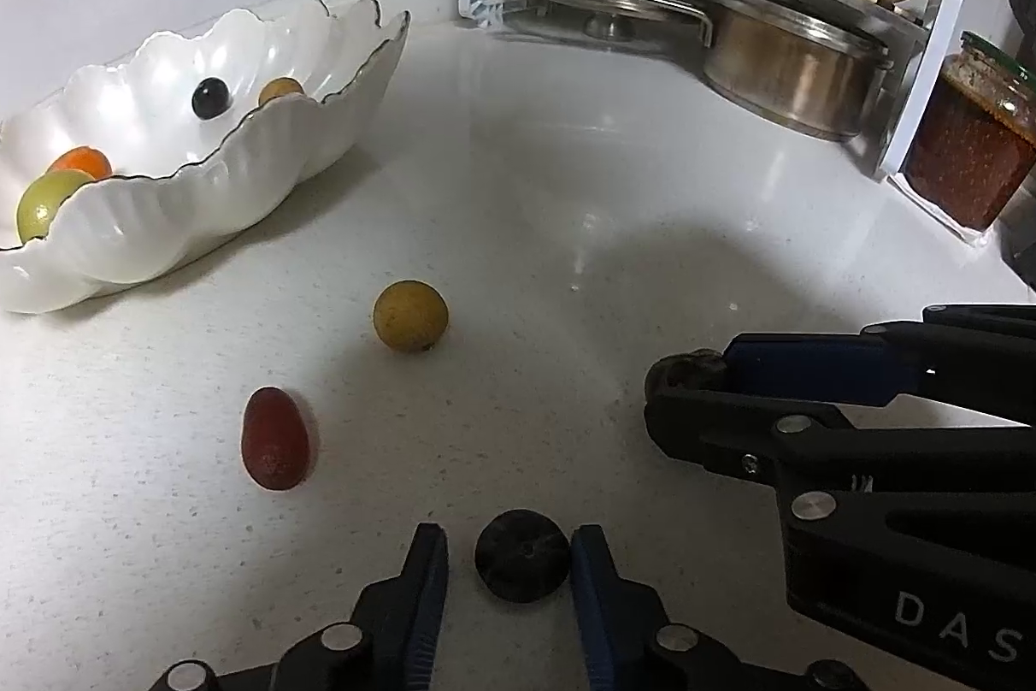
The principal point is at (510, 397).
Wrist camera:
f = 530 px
Relative to the camera, what is the 3D location of the dark grape? Give three values in centimetres along the axes x right, y down, z forward.
(-19.3, -19.8, 25.8)
